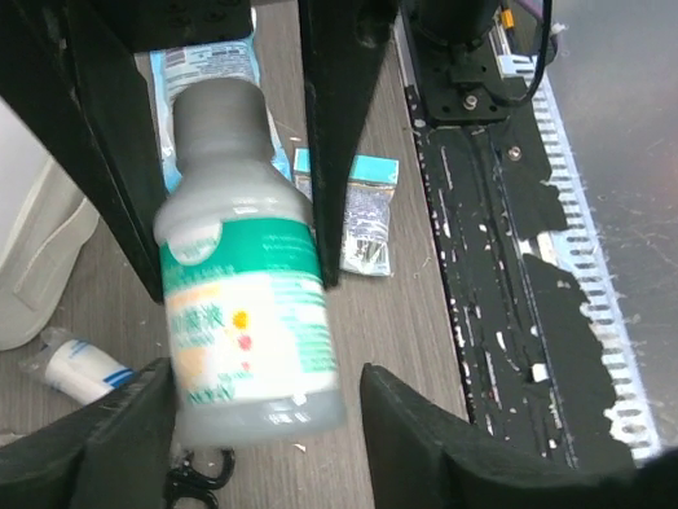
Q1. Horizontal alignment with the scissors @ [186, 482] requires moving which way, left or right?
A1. left

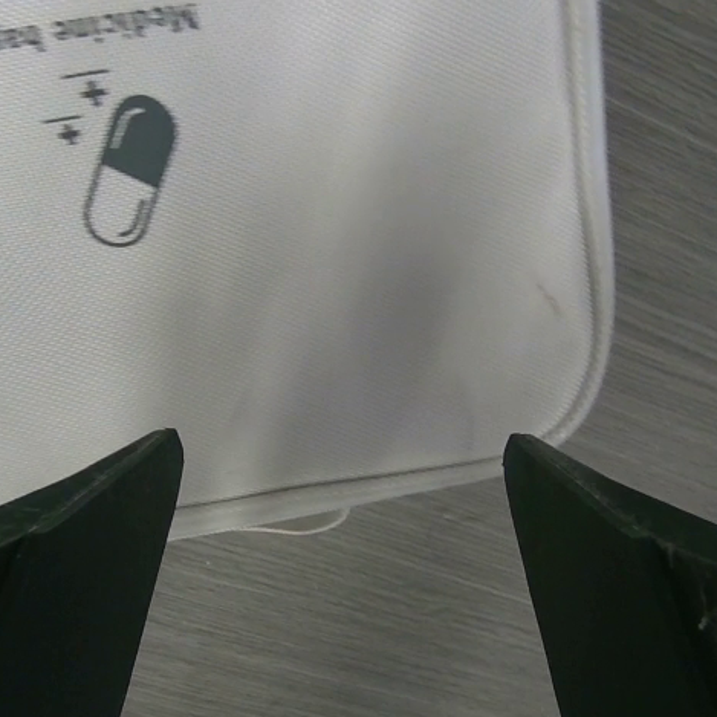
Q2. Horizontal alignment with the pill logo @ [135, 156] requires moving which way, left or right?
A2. left

